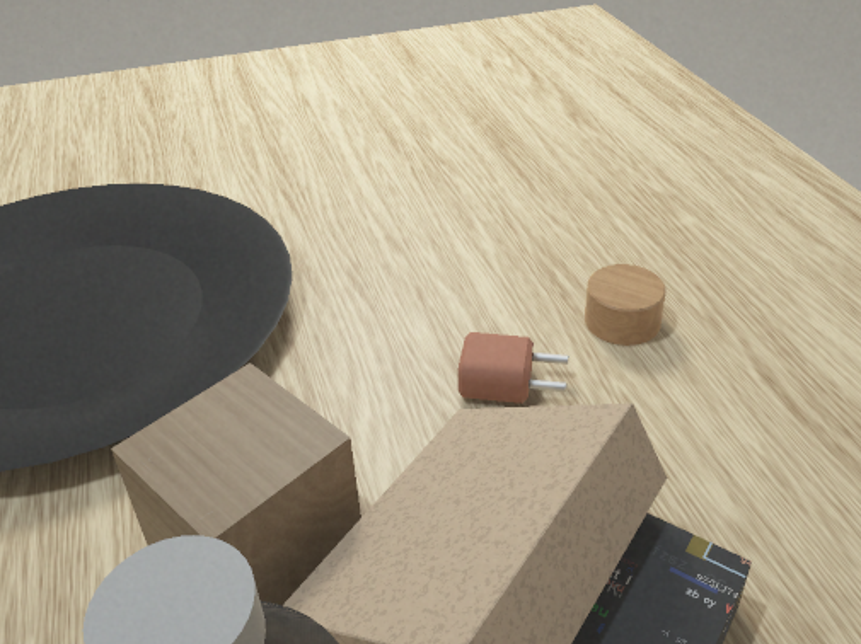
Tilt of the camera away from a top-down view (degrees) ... 50
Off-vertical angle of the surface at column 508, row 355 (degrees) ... 90
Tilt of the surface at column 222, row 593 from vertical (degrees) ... 90
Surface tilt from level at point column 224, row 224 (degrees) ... 14
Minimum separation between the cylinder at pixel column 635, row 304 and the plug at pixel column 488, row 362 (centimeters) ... 3
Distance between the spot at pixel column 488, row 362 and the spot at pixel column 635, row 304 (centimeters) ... 8
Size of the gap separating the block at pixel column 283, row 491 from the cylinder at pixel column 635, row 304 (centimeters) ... 16
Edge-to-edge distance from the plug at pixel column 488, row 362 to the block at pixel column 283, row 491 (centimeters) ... 8
